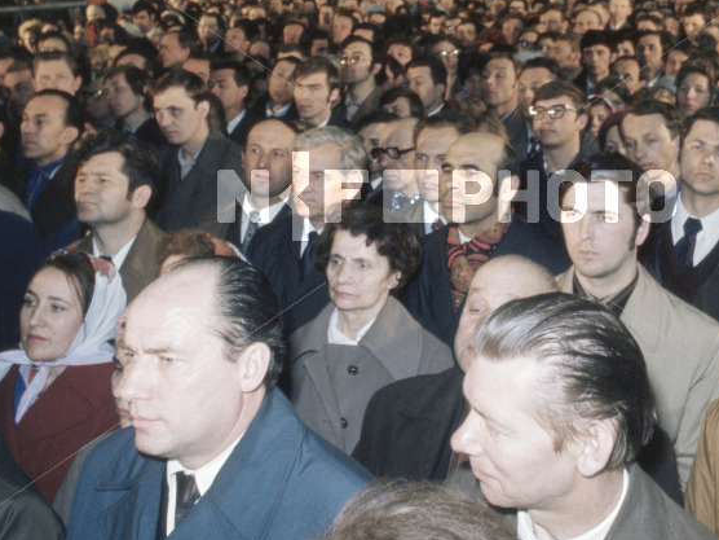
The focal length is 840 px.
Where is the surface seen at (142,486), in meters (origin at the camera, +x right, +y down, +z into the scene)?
(-0.48, 0.48, 2.01)

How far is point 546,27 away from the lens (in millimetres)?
9795

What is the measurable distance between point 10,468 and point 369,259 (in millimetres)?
1219

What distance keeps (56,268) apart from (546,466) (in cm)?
192

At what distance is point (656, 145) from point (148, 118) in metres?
3.58

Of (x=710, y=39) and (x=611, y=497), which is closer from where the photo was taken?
(x=611, y=497)

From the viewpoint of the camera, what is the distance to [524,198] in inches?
167

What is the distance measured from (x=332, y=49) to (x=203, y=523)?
26.6 ft

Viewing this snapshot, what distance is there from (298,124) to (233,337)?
2.80 metres

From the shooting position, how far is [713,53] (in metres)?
6.15

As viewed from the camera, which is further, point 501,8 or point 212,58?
point 501,8

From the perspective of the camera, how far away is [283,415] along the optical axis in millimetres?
1941

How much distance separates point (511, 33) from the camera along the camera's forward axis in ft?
32.5

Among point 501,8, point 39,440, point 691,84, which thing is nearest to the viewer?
point 39,440

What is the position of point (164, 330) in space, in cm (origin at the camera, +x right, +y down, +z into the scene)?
(-41, 13, 187)

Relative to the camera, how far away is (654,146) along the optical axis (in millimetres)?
4079

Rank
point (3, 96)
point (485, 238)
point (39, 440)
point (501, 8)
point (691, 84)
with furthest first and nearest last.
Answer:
1. point (501, 8)
2. point (3, 96)
3. point (691, 84)
4. point (485, 238)
5. point (39, 440)

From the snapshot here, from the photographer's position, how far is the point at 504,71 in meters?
5.91

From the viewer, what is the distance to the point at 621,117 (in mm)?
4488

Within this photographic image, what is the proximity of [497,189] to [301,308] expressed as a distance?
972mm

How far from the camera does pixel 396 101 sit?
16.7 feet

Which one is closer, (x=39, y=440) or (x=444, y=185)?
(x=39, y=440)

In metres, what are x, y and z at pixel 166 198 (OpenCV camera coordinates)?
(-1.11, -0.42, 5.03)
